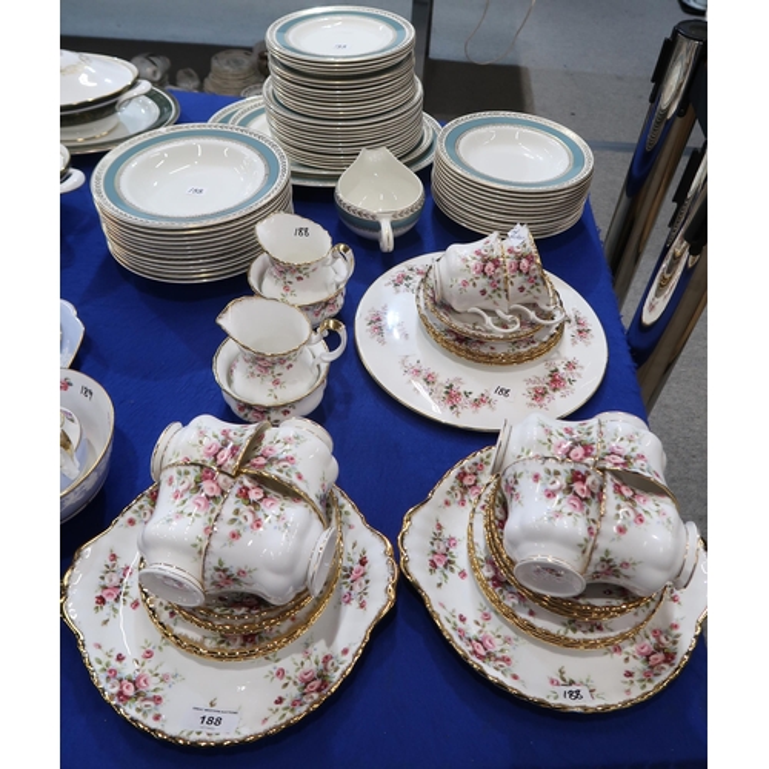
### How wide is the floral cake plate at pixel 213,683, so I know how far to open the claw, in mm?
227 millimeters

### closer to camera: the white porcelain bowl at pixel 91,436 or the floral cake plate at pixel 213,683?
The floral cake plate

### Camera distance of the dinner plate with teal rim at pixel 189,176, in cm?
110.0 centimeters

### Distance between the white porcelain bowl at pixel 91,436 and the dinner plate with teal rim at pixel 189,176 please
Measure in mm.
393 millimeters

